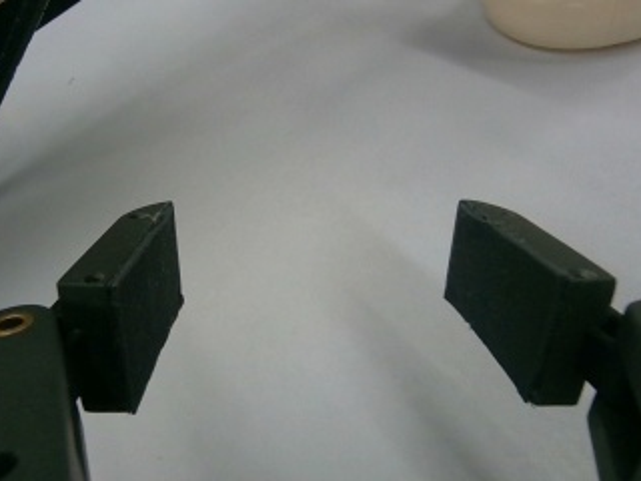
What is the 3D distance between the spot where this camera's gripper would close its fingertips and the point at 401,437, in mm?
69

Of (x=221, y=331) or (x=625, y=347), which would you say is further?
(x=221, y=331)

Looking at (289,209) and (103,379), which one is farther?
(289,209)

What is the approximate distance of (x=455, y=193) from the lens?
189mm

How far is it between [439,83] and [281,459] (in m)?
0.19

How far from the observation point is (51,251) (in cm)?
24.0

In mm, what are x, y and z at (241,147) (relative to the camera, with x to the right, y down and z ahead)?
(-45, -53, 243)

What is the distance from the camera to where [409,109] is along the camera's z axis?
0.737ft

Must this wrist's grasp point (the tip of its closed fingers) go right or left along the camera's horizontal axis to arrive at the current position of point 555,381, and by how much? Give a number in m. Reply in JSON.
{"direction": "right", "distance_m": 0.042}

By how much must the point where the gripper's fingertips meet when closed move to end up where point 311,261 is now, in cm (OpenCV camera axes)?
(-0.3, 0.3, 7.6)

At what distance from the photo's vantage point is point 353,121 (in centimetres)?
23.0

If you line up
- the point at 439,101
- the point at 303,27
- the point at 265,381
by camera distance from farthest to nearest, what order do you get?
the point at 303,27 > the point at 439,101 > the point at 265,381

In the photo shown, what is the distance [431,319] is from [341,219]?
0.06 metres

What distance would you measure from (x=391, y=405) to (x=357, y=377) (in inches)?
0.59

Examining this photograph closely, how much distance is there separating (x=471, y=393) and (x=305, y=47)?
22.8 cm

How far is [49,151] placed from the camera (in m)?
0.30

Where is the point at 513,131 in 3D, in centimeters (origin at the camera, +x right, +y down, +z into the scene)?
(8.5, -4.8, 19.9)

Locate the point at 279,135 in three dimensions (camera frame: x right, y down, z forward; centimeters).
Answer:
(-2.3, -5.8, 24.0)

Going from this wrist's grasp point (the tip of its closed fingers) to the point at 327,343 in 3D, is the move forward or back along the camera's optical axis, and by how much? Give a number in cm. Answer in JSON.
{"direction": "forward", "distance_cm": 5.4}

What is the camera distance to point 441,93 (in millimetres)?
225

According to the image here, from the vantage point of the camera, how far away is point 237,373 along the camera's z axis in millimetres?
169

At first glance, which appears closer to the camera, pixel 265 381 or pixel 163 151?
pixel 265 381

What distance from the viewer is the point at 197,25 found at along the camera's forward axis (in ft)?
1.11

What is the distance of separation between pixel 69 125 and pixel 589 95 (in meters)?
0.33

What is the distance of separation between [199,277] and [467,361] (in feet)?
0.39

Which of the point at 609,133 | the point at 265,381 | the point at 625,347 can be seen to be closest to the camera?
the point at 625,347

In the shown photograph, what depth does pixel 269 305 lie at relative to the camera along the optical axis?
0.18 m
